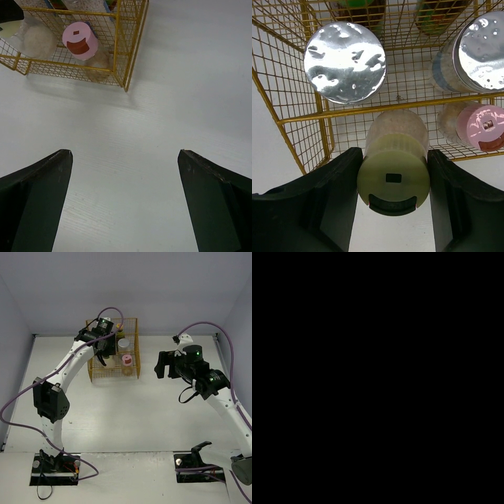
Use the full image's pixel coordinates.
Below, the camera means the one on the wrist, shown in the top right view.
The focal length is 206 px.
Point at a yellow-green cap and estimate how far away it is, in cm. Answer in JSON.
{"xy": [394, 181], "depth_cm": 12.6}
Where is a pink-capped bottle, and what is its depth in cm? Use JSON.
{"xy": [483, 126], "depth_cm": 19.9}
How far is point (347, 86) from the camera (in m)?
0.144
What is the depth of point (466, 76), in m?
0.154
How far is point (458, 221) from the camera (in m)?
0.071
